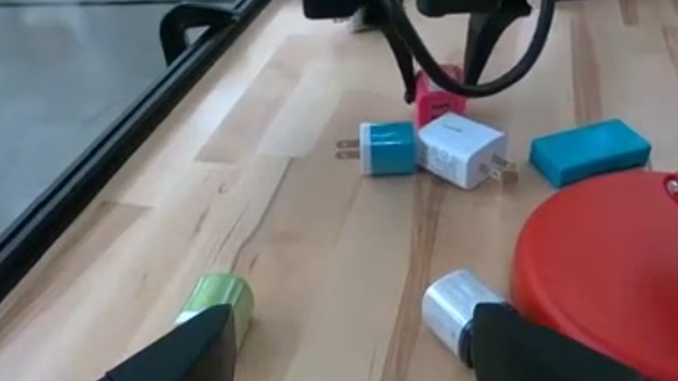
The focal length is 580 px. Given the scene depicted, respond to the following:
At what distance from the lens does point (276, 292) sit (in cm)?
31.8

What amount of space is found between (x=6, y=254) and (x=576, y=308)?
1.032 feet

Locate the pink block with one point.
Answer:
(437, 83)

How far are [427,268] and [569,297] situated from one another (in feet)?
0.263

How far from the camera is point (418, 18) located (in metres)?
0.588

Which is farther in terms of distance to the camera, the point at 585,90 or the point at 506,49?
the point at 506,49

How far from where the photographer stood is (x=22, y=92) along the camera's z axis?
2493mm

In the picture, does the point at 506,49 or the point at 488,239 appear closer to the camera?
the point at 488,239

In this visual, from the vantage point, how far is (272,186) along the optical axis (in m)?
0.396

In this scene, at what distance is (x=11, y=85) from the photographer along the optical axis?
8.425 ft

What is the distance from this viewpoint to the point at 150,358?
7.7 centimetres

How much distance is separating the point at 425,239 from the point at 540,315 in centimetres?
8.7

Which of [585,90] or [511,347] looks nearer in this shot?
[511,347]

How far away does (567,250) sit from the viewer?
0.931 ft

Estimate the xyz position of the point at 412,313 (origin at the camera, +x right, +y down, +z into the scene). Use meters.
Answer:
(0.037, 0.063, 0.298)

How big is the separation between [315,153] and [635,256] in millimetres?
220

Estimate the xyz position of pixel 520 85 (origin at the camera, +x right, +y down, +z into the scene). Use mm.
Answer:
(141, -81, 468)

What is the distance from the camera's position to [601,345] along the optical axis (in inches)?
9.58
